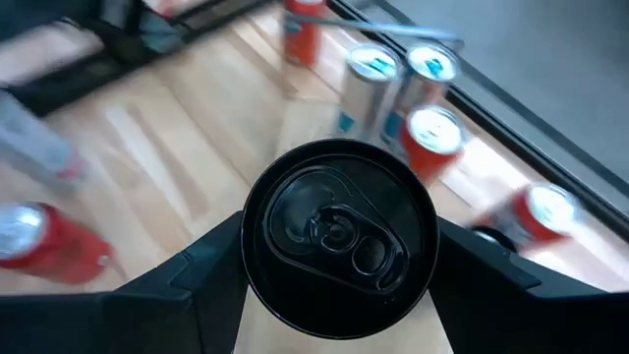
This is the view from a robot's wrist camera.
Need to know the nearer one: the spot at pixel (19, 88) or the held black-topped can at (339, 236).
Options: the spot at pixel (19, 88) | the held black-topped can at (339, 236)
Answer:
the held black-topped can at (339, 236)
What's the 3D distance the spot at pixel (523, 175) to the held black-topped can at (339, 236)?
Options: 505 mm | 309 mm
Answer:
505 mm
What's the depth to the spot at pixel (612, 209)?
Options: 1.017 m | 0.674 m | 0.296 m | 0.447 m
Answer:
0.447 m
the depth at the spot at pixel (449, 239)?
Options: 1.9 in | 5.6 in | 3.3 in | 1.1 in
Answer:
3.3 in
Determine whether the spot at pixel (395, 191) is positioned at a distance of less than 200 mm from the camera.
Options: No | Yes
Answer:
Yes
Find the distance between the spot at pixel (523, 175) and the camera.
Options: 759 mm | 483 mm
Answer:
483 mm
